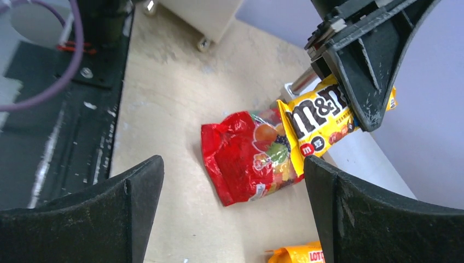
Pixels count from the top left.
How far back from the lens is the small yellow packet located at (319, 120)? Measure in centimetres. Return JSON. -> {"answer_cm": 19.5}
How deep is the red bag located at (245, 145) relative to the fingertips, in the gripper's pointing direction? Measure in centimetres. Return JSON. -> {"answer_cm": 13.8}
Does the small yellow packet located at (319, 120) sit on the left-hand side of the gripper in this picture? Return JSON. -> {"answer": false}
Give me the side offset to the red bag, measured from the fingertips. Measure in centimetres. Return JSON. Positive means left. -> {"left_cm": -1.6}
